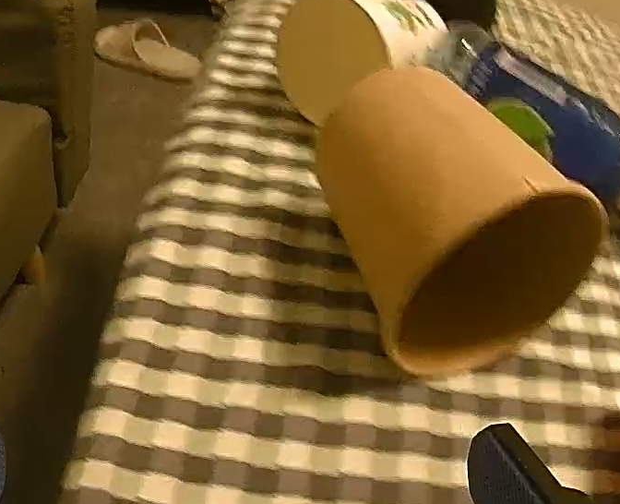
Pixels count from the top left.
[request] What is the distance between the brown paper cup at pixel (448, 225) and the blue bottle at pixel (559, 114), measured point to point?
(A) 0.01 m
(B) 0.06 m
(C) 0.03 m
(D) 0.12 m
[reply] D
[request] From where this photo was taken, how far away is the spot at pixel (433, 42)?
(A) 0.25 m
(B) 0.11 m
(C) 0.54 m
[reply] A
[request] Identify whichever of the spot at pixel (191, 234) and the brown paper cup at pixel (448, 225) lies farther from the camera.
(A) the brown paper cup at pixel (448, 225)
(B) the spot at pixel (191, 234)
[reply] B
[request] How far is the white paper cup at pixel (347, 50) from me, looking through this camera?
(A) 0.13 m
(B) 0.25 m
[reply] B
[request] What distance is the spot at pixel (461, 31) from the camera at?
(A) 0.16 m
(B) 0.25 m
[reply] B
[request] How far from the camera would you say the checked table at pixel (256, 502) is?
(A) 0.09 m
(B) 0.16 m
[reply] B
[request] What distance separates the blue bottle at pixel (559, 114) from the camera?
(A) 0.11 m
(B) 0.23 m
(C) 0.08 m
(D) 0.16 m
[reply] B
